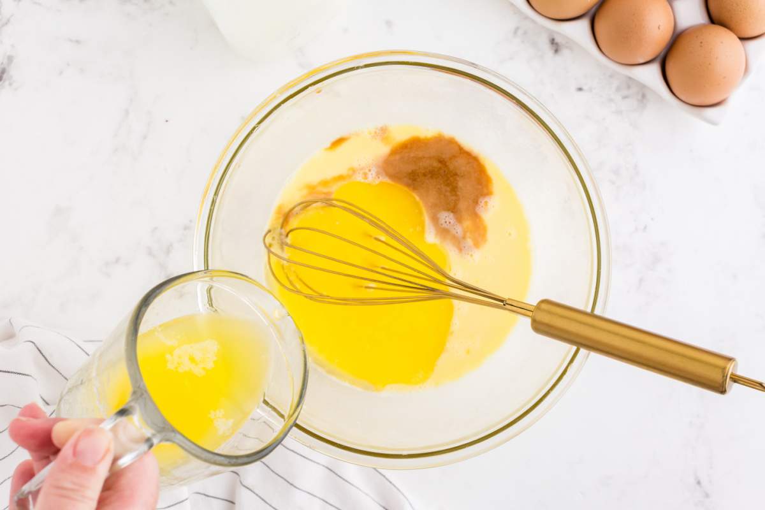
From the bowl rim located at (542, 123), how far is the glass jar rim located at (153, 410) in inches? A rough figure will do. Spell it out.
Answer:
Ten inches.
between the glass jar rim located at (153, 410) and the brown egg located at (704, 64) which is further from camera
Answer:
The brown egg.
Okay, and how long is the gold whisk handle located at (634, 345) in inches? A rough figure will do. Spell it out.
Answer:
Four inches.
What's the actual width across the glass mixing bowl in inches? A rough figure will do. Spell it out.
Answer:
Nine inches.
